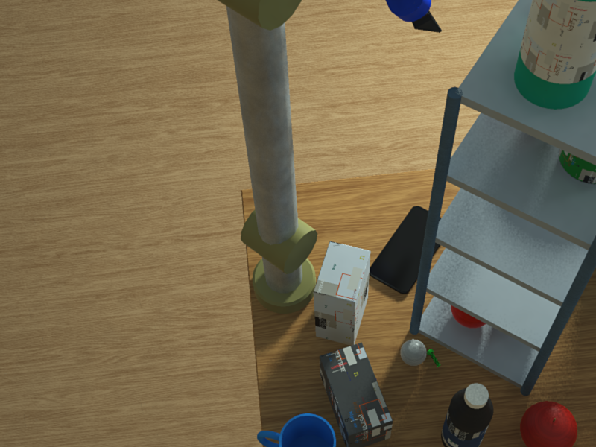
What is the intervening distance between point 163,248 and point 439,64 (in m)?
0.96

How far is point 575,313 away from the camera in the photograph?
4.748 ft

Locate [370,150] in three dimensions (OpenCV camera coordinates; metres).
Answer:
(0.200, -0.202, 2.538)

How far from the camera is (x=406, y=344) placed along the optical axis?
1395mm

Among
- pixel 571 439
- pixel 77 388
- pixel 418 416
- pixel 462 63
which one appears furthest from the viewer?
pixel 462 63

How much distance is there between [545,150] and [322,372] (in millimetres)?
491

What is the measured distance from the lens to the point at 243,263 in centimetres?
237.8

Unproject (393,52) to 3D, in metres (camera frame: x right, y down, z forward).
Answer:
(0.281, -0.501, 2.708)

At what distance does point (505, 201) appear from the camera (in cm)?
103.2

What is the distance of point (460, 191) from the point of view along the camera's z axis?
3.973 ft

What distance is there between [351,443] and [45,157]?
1.56m

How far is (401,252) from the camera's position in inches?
59.19

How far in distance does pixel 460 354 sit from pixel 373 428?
0.21 meters

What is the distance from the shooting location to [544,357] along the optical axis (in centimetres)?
125.2

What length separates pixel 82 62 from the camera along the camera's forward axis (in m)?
2.74

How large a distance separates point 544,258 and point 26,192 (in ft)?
5.64

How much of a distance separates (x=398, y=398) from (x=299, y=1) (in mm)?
692

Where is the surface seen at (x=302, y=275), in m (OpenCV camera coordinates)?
(0.006, 0.081, 1.453)

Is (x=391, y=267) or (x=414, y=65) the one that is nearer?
(x=391, y=267)

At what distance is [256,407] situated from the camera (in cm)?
218.3

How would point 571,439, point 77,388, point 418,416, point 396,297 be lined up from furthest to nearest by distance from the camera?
point 77,388 > point 396,297 > point 418,416 > point 571,439

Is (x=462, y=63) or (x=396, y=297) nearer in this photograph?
(x=396, y=297)
